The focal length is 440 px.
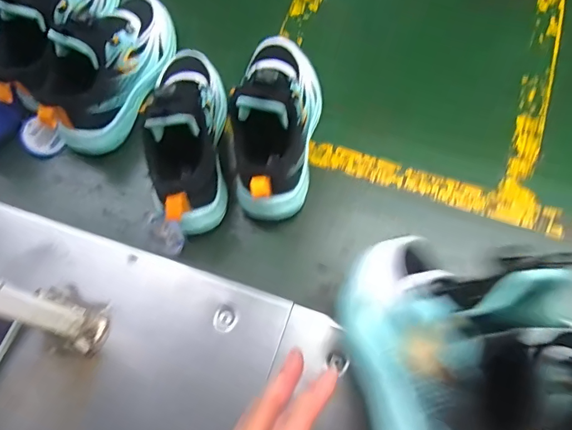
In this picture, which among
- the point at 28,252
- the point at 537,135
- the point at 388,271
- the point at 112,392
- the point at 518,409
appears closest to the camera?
the point at 518,409

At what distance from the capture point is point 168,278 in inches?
16.41

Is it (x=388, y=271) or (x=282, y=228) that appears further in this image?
(x=282, y=228)

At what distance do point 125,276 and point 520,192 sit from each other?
0.410 meters

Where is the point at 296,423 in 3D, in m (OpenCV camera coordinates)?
(0.006, 0.119, 0.254)

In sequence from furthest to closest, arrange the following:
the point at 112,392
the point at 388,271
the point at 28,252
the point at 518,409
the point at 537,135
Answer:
the point at 537,135, the point at 28,252, the point at 112,392, the point at 388,271, the point at 518,409

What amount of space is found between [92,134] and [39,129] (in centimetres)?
7.8

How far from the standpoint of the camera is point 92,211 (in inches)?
19.17

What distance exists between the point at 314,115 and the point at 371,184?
0.319 feet

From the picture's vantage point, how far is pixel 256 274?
1.565 feet

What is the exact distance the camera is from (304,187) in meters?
0.454

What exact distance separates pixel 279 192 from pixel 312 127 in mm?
101

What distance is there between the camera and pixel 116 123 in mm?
487

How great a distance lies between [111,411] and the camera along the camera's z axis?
384mm

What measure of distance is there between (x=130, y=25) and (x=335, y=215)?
31.2cm

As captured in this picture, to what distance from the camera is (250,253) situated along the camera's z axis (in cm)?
47.4

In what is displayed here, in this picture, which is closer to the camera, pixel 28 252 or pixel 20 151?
pixel 28 252

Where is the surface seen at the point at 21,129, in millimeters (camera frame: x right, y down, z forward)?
(-300, -97, 502)

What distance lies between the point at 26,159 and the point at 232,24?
382 mm

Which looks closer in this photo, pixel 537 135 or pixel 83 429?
pixel 83 429

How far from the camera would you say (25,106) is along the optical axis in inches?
19.69

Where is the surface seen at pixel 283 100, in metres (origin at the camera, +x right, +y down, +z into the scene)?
(-0.002, -0.105, 0.408)

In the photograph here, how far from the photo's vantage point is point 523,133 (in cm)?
49.3
